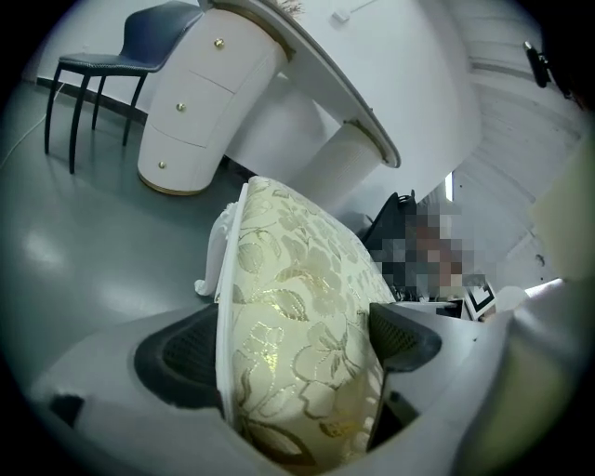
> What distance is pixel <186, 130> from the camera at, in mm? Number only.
319
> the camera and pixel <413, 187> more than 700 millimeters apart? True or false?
true
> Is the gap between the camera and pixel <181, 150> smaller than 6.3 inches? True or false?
false
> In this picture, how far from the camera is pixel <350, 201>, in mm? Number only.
1382
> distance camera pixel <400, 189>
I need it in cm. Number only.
137.3
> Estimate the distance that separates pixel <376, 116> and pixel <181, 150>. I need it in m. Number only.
0.715
